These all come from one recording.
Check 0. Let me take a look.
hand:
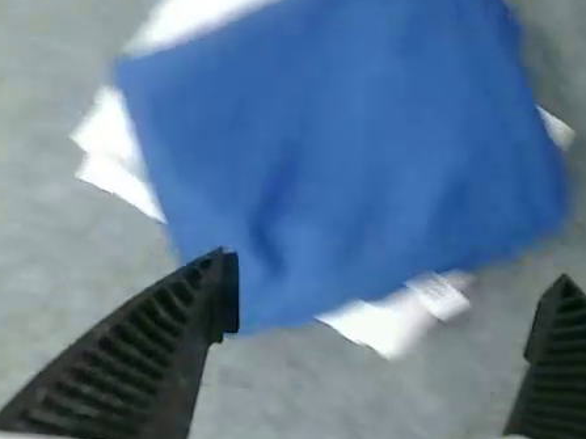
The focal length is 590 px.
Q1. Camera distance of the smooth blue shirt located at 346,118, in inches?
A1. roughly 9.9 in

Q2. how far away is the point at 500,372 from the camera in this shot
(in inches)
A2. roughly 11.4 in

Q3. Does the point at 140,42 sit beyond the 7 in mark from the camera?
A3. yes

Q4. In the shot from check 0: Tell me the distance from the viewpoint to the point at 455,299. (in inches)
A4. roughly 11.2 in

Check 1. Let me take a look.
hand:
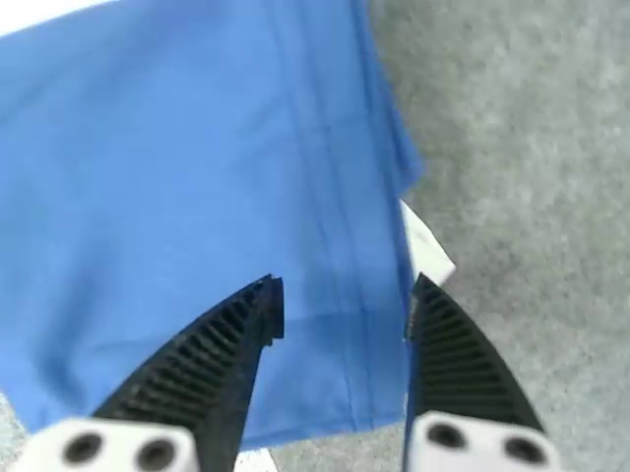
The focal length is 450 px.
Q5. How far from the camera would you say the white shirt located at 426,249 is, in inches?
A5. roughly 6.9 in

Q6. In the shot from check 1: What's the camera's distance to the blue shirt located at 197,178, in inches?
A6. roughly 6.4 in

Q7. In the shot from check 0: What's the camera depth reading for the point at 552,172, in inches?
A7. roughly 9.8 in

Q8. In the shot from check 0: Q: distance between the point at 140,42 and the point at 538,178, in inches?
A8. roughly 7.7 in

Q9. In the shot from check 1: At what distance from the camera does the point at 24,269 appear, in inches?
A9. roughly 6.9 in

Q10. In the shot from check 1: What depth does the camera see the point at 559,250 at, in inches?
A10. roughly 6.8 in

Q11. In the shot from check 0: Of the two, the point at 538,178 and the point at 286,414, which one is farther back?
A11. the point at 286,414

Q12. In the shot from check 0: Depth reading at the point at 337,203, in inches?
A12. roughly 9.9 in

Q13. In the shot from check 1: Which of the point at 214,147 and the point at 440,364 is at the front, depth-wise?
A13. the point at 440,364

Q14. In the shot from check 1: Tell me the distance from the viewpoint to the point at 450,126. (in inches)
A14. roughly 6.1 in

